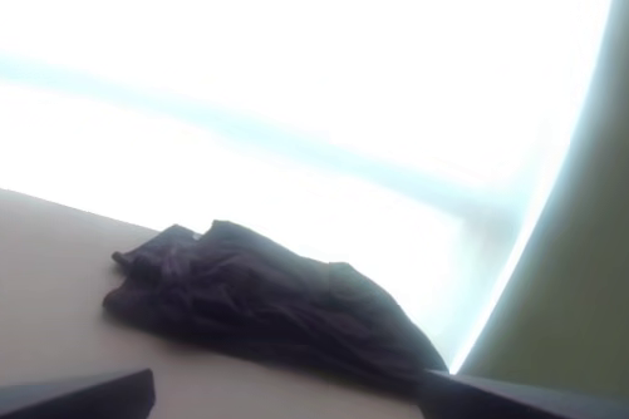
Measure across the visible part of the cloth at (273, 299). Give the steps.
Real span ≈ 35.0 cm
Edges: (112, 258), (430, 340)
Apparent span = √((430 − 112)² + (340 − 258)²) = 328 px
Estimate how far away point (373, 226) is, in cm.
69.7
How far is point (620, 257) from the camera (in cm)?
69.0
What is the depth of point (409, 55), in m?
0.593
